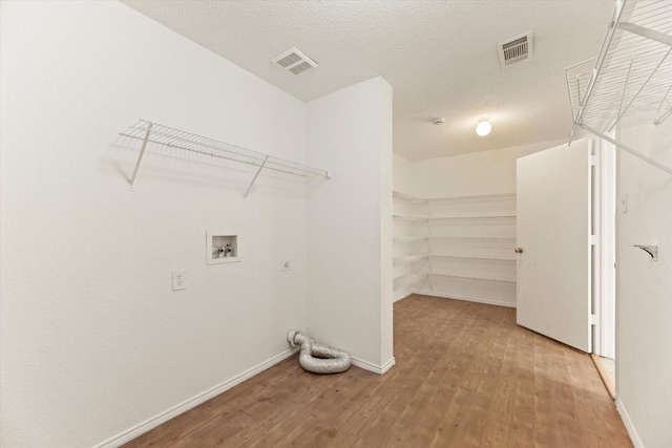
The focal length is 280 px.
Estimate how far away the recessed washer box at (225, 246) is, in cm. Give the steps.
Opposite edges: (206, 248), (238, 248)
Physical size ~ 23.6 cm
Size in the image = 238 - 206 = 32 px
Distance from the camera = focal length * physical size / size in the image = 280 * 23.6 / 32 = 206.5 cm
